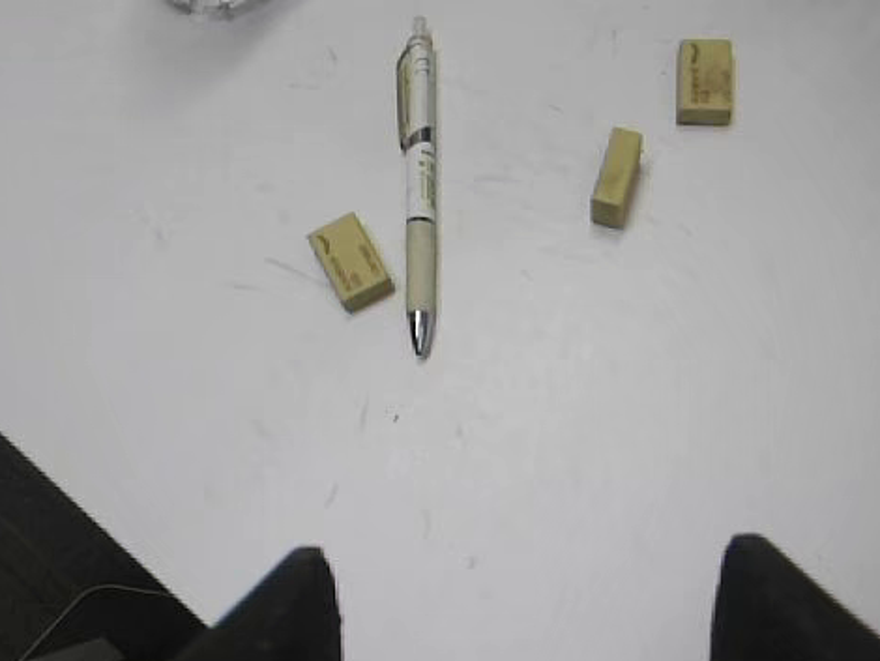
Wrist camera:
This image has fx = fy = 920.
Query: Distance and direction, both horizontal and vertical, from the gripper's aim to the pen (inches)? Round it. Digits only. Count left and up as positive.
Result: 2, 2
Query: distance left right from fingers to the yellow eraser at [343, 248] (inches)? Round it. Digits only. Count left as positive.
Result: 3
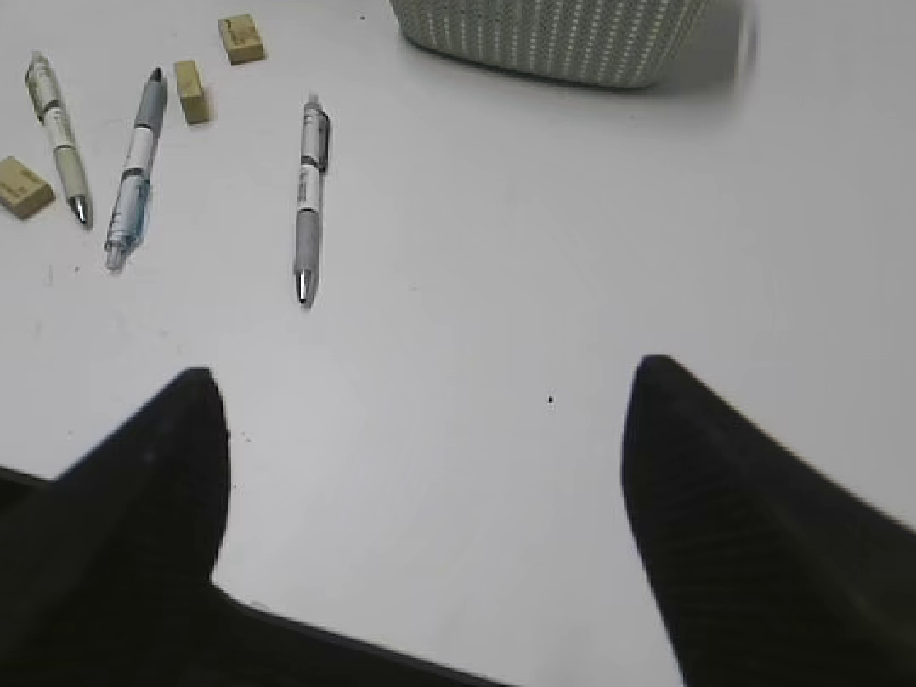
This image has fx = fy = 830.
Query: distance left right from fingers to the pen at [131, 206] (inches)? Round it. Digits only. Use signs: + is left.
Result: 6
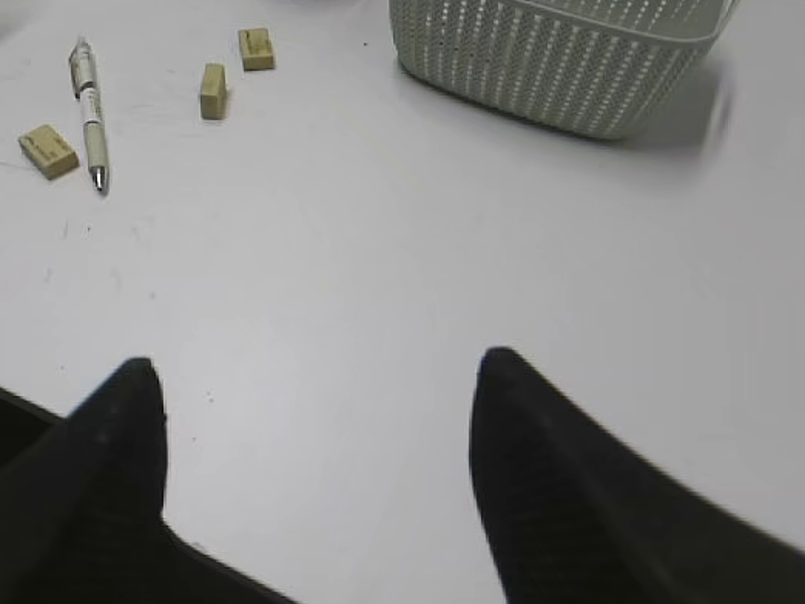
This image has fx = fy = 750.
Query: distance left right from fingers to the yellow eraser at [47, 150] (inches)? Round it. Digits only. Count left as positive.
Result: 6
